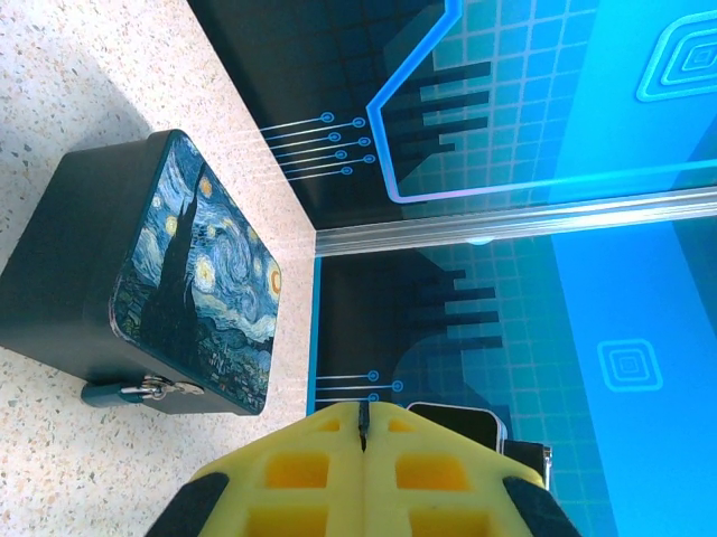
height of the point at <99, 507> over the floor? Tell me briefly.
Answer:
Measured up from the floor, the point at <99, 507> is at 0.0 centimeters.
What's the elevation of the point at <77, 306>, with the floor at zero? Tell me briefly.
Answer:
Measured up from the floor, the point at <77, 306> is at 5.5 centimeters.
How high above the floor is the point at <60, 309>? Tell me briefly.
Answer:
Relative to the floor, the height of the point at <60, 309> is 4.5 centimeters.
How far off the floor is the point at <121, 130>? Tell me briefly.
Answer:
The point at <121, 130> is 0.0 centimeters above the floor.
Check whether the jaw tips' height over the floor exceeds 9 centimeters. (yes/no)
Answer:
yes
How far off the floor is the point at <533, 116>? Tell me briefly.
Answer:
Relative to the floor, the height of the point at <533, 116> is 35.8 centimeters.
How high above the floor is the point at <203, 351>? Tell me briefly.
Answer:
The point at <203, 351> is 7.5 centimeters above the floor.
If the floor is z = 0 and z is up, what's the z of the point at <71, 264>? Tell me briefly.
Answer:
Relative to the floor, the height of the point at <71, 264> is 4.2 centimeters.
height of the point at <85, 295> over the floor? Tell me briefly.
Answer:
Relative to the floor, the height of the point at <85, 295> is 5.8 centimeters.
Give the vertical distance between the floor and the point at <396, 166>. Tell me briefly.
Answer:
The point at <396, 166> is 16.3 centimeters above the floor.
